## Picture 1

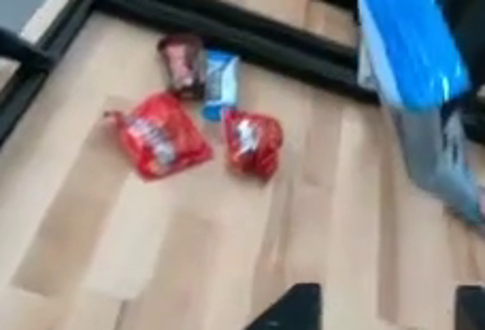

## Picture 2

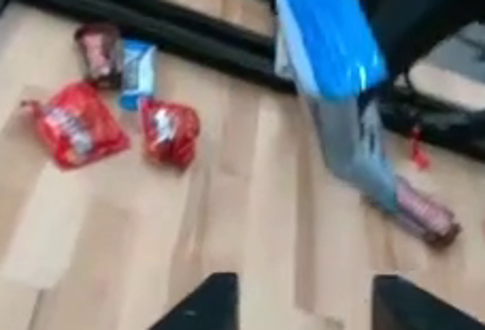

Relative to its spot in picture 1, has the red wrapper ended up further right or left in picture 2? left
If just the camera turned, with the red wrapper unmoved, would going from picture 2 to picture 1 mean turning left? yes
